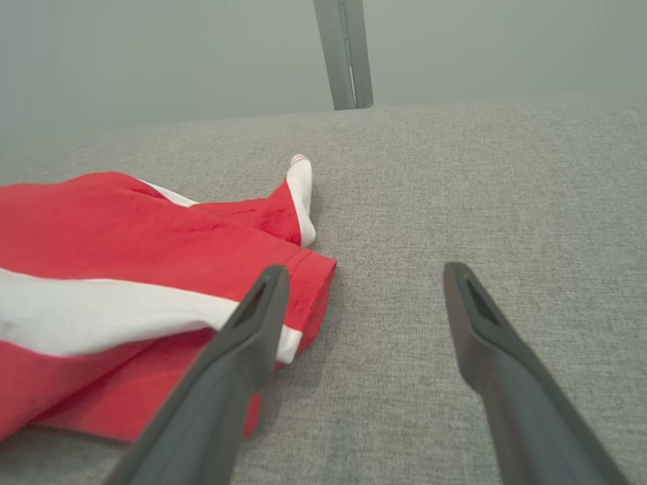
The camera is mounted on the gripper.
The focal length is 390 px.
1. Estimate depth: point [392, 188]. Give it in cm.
24.3 centimeters
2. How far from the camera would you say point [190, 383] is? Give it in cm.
7.1 centimeters
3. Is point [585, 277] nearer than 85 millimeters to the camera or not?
no
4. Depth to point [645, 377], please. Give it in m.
0.132 meters
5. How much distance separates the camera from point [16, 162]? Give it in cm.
42.2 centimeters
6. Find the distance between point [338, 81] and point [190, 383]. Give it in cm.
66.7 centimeters
